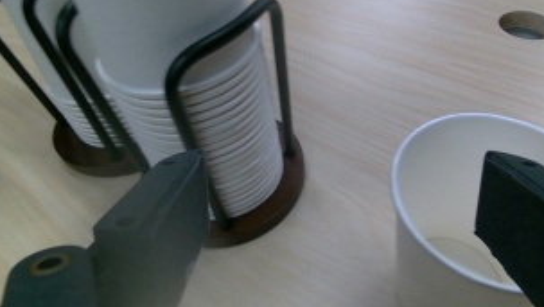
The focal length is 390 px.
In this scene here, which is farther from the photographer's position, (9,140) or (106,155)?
(9,140)

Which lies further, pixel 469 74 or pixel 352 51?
pixel 352 51

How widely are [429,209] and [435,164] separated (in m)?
0.037

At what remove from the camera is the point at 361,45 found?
34.6 cm

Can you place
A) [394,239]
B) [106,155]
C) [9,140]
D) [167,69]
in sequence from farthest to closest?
[9,140] > [106,155] > [394,239] > [167,69]

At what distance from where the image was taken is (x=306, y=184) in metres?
0.255

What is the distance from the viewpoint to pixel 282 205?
0.236m

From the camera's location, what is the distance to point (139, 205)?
7.4 centimetres

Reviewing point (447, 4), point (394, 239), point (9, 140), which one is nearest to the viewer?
point (394, 239)

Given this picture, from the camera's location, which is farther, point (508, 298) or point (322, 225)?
point (322, 225)

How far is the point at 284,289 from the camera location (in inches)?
8.33

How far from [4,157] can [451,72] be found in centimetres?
35.5

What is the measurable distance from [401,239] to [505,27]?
0.984 feet

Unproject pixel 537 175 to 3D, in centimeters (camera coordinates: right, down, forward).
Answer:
(5.7, 0.5, 7.8)

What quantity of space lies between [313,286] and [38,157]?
0.230 meters

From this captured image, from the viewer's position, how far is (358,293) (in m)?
0.203

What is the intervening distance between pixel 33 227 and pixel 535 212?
28.4cm

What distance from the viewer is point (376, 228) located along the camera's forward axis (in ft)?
0.744

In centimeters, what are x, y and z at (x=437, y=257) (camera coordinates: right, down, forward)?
(5.3, 3.4, 12.1)

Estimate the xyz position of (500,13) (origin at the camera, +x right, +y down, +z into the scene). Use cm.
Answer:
(21.7, -13.4, 35.0)

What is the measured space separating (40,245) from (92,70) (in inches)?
4.45

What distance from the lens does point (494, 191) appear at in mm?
86

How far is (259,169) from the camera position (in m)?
0.218
